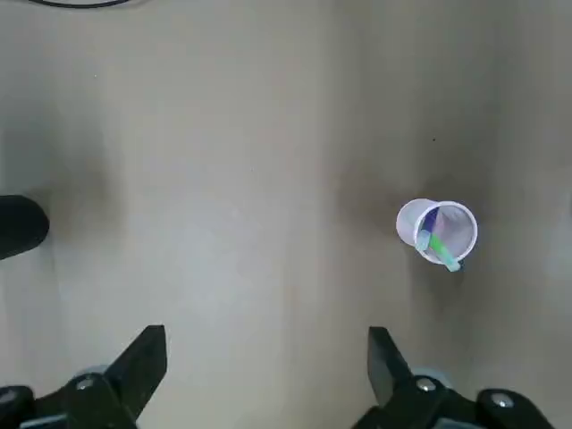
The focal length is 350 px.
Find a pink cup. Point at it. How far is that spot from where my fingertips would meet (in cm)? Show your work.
Where the fingertips would meet: pixel (269, 332), depth ~ 15.6 cm
Pink cup: pixel (411, 220), depth ~ 51.2 cm
Ahead = object depth - fingertip depth = 51.2 - 15.6 = 35.6 cm
Right of the fingertips ~ 19.2 cm
Down from the fingertips ~ -4.9 cm
Distance = sqrt(ahead**2 + right**2 + down**2) = sqrt(35.6**2 + 19.2**2 + (-4.9)**2) = 40.7 cm
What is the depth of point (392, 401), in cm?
9.0
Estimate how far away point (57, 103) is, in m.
0.55
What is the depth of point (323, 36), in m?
0.54
